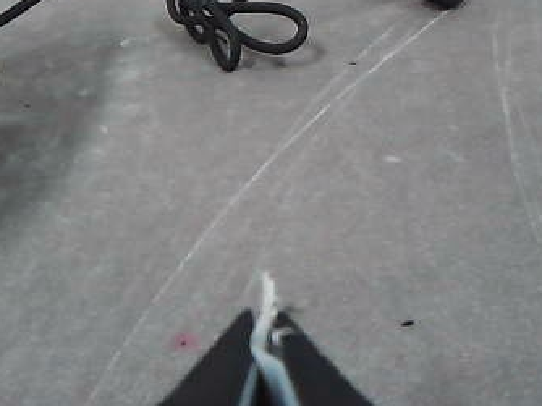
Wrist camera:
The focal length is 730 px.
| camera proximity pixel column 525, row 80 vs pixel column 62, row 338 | pixel column 62, row 338 |
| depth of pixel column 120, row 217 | 371mm |
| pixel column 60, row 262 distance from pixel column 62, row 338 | 52mm |
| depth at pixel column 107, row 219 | 371mm |
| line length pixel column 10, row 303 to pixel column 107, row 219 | 66mm |
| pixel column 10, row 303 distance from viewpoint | 327mm |
